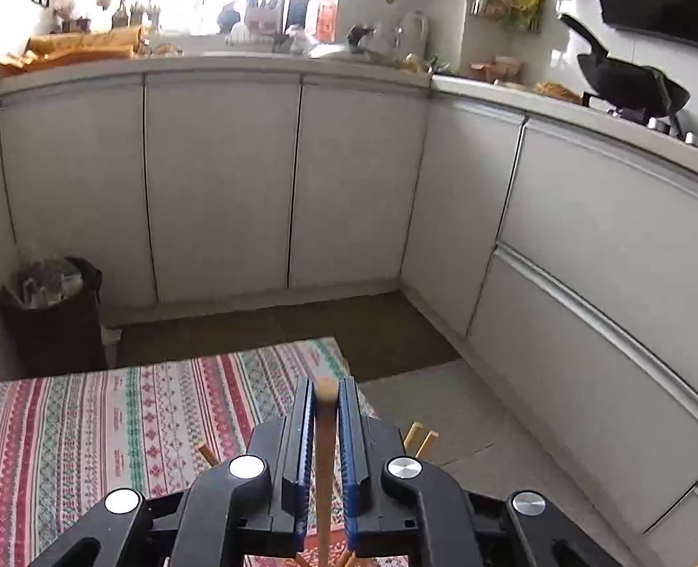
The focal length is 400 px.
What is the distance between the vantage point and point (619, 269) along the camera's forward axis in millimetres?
627

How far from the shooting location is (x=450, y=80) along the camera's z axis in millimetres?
973

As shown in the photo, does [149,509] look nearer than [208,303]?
Yes

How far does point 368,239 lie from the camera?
1.257 metres

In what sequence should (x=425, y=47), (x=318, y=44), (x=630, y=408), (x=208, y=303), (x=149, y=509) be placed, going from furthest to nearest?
1. (x=425, y=47)
2. (x=318, y=44)
3. (x=208, y=303)
4. (x=630, y=408)
5. (x=149, y=509)

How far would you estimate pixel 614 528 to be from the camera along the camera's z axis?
0.624 m

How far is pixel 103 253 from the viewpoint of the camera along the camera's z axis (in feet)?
3.002

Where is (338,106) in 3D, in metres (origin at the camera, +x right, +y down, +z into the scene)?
(-0.025, -0.470, 0.997)

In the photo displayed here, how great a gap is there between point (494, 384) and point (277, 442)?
1.045m

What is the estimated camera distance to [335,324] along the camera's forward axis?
1238 mm

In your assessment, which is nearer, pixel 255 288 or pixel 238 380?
pixel 238 380

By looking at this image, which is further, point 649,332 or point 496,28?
point 496,28

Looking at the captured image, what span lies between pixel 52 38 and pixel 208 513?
4.288 ft

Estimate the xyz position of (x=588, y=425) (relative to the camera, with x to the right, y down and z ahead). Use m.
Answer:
(0.512, 0.295, 0.702)

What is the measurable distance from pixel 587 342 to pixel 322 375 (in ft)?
1.779

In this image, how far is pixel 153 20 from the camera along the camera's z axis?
110.3 centimetres

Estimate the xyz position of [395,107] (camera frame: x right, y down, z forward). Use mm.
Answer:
(136, -499, 1059)

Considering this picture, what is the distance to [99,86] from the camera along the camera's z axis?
28.11 inches

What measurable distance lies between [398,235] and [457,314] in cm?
33.6

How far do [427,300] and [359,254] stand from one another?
0.259 meters

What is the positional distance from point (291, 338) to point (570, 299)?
0.755m

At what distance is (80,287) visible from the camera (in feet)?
2.510

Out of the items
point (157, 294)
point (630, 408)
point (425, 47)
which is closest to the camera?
point (630, 408)
